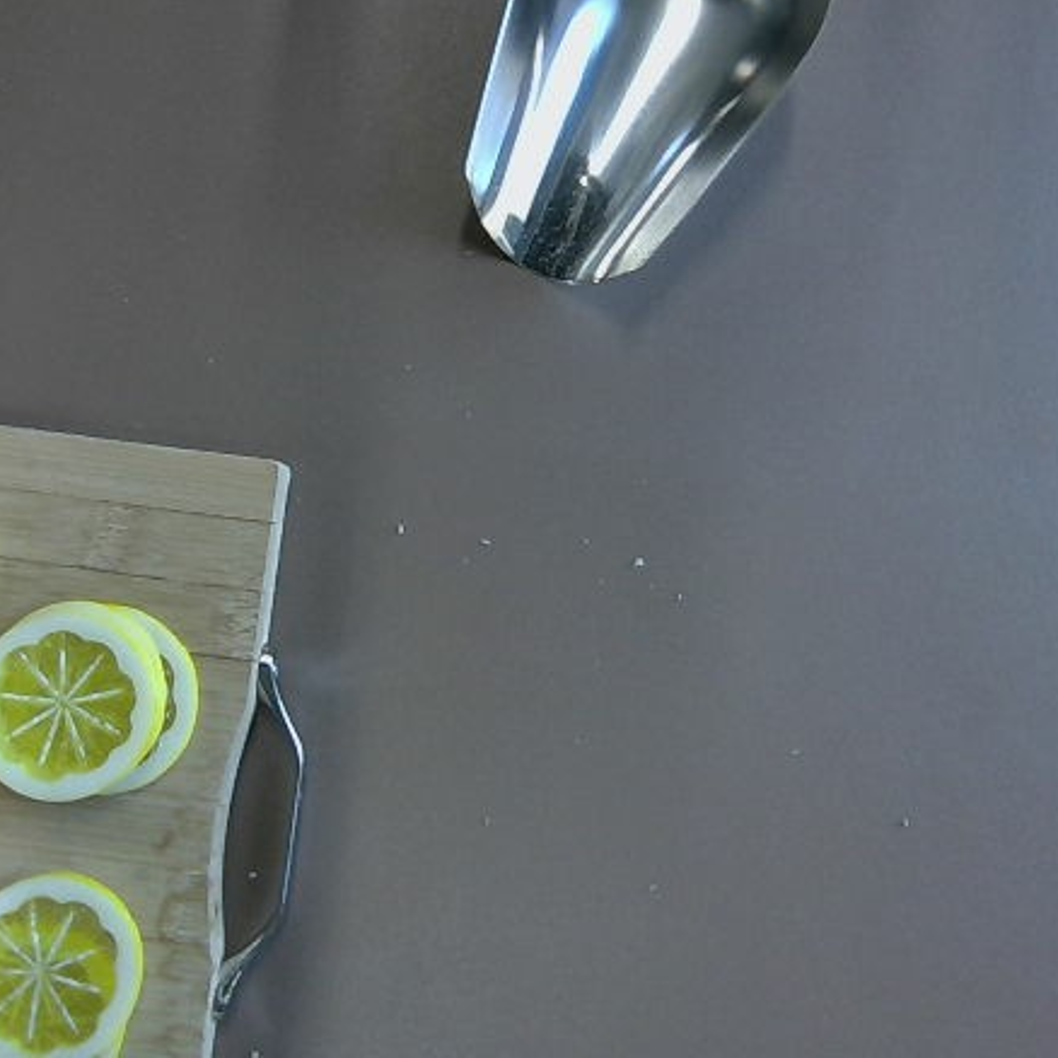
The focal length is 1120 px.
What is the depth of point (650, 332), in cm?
38.0
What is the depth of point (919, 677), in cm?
37.1
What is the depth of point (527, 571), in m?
0.374
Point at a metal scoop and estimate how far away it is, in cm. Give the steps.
Pixel: (650, 78)
Edges: (498, 30), (763, 112)
Size in the image = sqrt((763 - 498)^2 + (112 - 30)^2) = 277 px
True size ≈ 8.9 cm
Distance = focal length * true size / size in the image = 1120 * 8.9 / 277 = 36.0 cm
